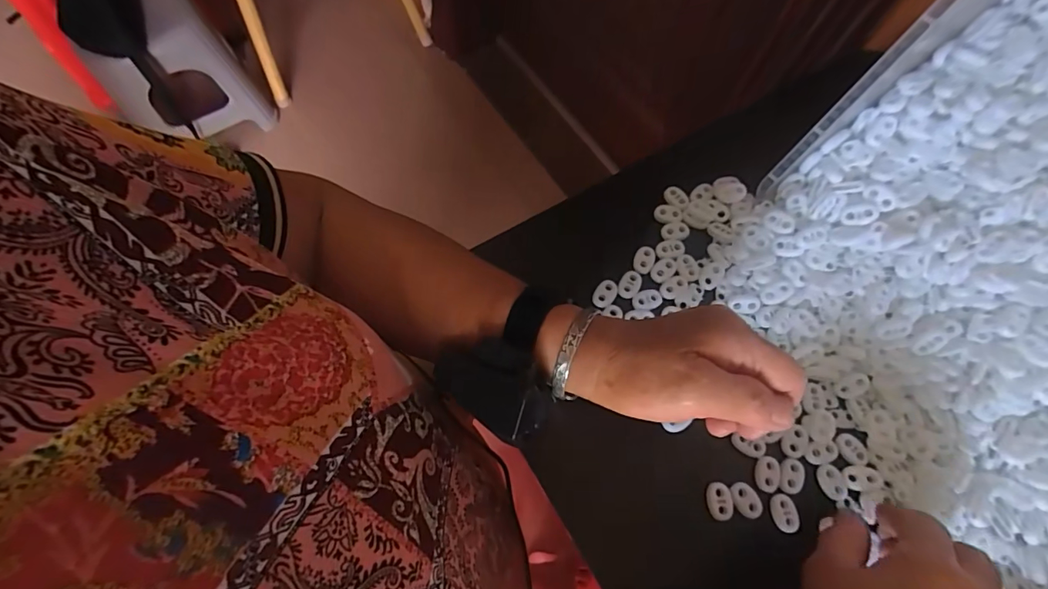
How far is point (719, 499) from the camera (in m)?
0.299
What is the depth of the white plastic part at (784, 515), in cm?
29.8
